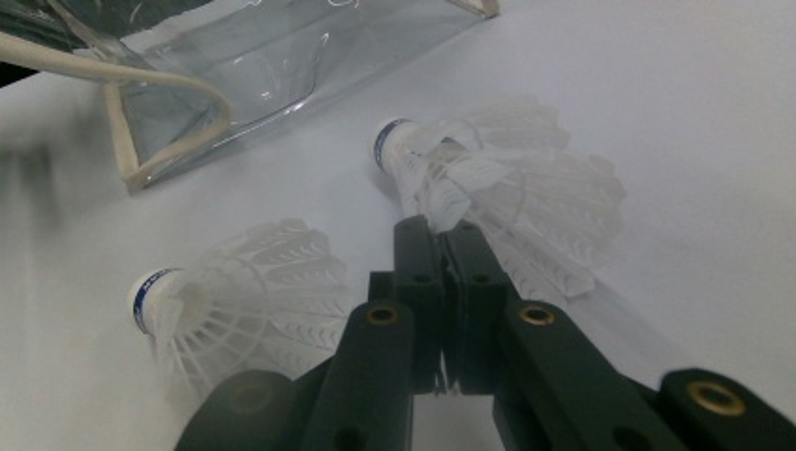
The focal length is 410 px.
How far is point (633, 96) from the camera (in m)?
0.187
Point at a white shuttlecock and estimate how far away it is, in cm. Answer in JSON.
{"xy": [475, 186], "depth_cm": 12.9}
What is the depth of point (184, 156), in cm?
22.5
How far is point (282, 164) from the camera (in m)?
0.211
